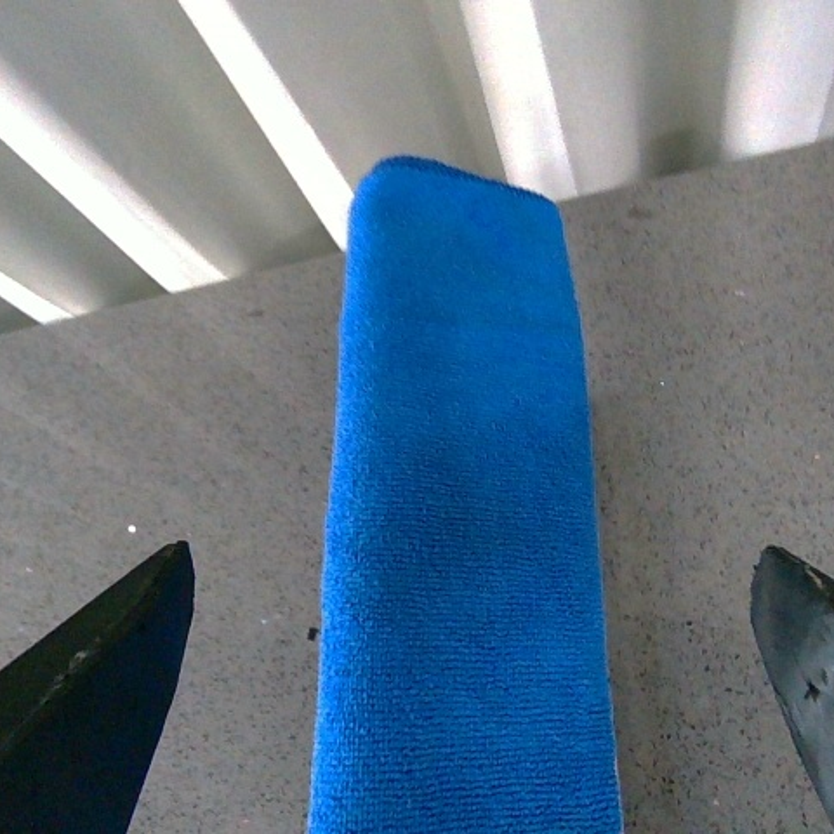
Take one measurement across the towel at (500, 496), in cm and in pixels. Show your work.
True size ≈ 10.0 cm
Edges: (330, 496), (593, 496)
Size in the image = 593 - 330 = 263 px
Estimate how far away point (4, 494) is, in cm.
54.7
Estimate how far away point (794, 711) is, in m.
0.090
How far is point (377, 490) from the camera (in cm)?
24.2
